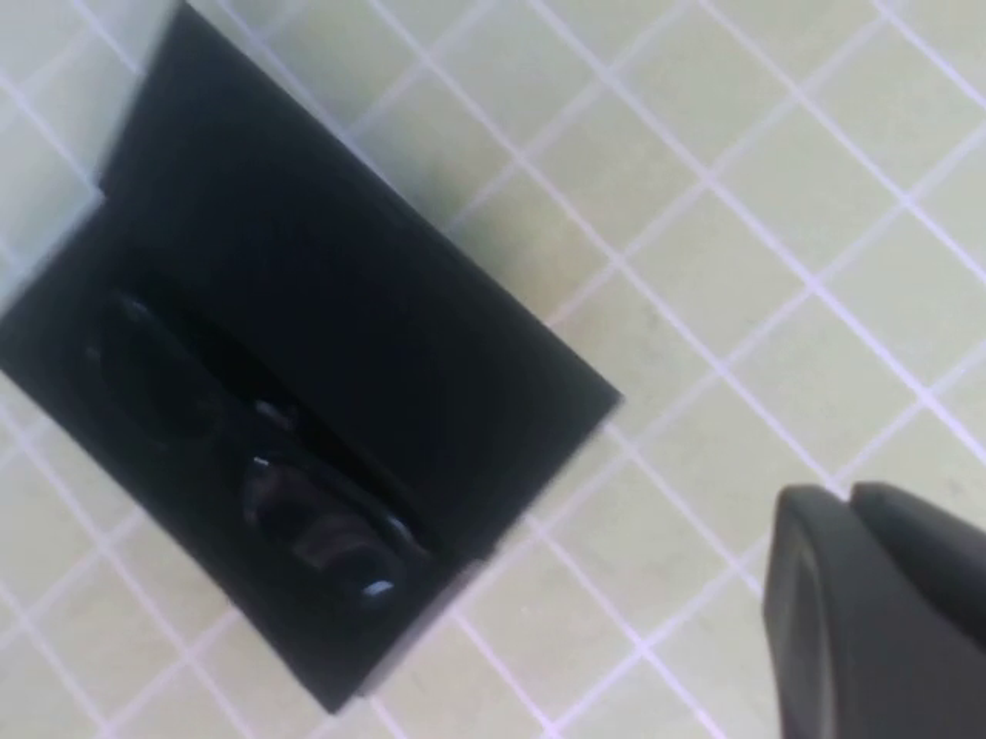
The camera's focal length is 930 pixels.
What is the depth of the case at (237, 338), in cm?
29.9
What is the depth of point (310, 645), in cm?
28.0
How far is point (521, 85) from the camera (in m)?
0.34
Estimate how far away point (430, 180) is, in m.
0.34
